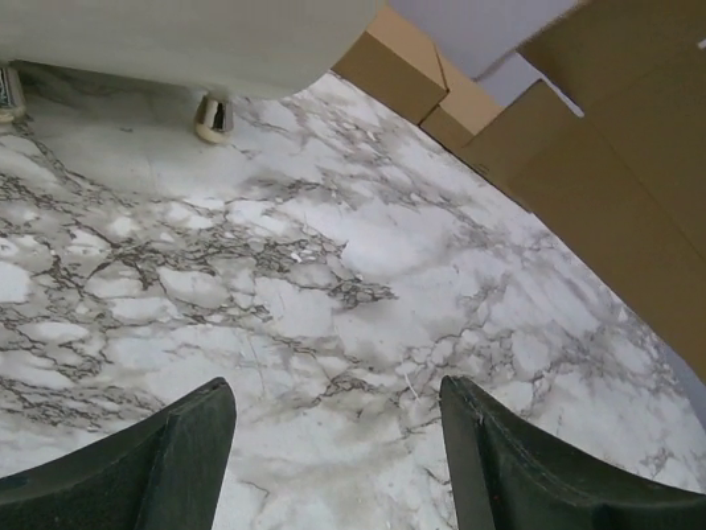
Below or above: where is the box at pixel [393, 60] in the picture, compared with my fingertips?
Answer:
Above
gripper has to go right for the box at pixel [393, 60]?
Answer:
Yep
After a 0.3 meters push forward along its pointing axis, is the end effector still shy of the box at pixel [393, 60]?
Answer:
Yep
